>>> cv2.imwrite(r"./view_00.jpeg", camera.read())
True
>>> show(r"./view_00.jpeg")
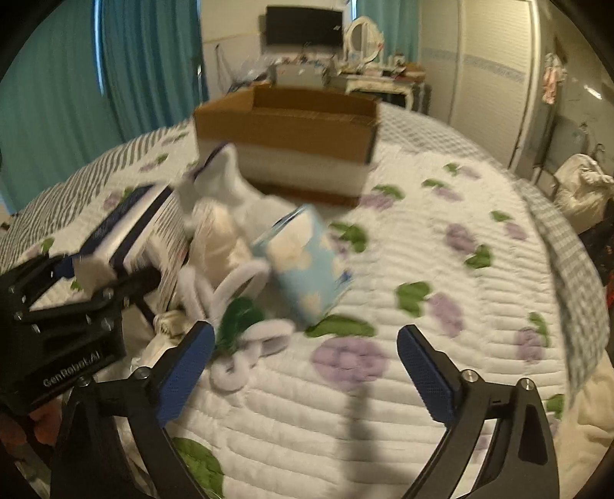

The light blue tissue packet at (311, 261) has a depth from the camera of sixteen centimetres.
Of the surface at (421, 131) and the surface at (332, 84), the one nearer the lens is the surface at (421, 131).
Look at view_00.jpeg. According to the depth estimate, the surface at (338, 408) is twelve centimetres from the camera.
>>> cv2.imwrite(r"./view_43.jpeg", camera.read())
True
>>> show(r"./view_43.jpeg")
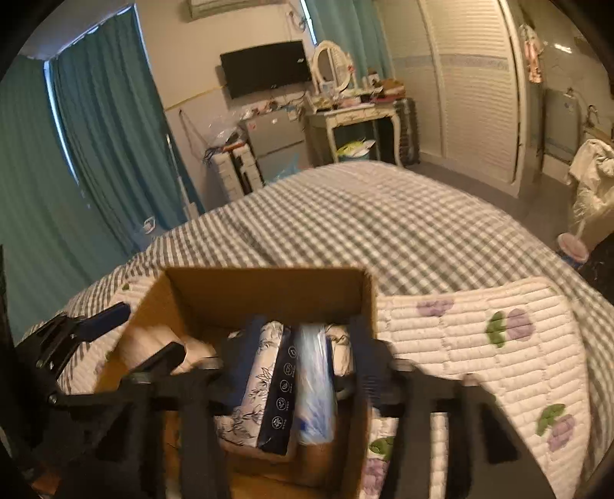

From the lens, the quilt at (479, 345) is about nineteen centimetres away.
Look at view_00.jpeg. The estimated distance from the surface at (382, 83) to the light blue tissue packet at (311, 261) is two hundred twenty-six centimetres.
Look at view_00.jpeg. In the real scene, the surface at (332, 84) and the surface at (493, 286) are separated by two hundred twenty-two centimetres, point to point.
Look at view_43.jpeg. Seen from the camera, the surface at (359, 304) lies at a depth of twenty-one centimetres.
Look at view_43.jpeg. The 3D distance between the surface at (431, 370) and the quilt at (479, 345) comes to six centimetres.
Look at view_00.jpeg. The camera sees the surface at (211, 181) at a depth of nineteen centimetres.
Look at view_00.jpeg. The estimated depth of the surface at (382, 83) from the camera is one hundred sixty-four centimetres.
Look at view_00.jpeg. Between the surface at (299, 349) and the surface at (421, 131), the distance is fifty-three centimetres.
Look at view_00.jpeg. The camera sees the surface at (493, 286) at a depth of nineteen centimetres.
